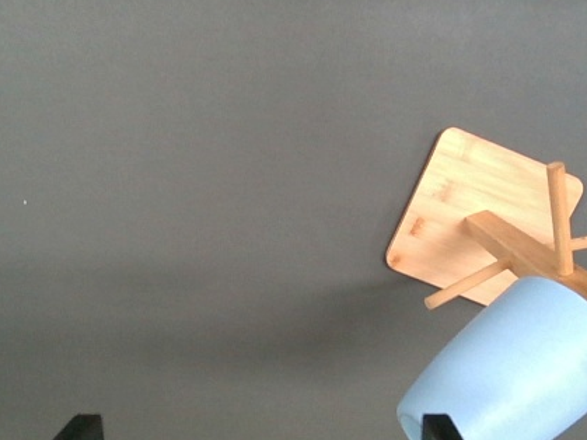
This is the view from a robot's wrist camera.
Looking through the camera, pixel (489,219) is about 53 centimetres away.
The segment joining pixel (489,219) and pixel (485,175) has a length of 5 centimetres.
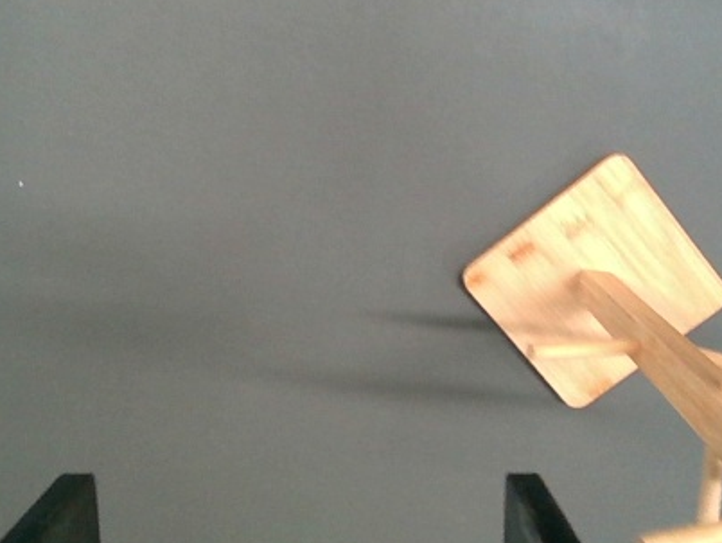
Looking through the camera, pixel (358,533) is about 65 centimetres away.
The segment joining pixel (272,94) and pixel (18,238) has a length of 25 centimetres.
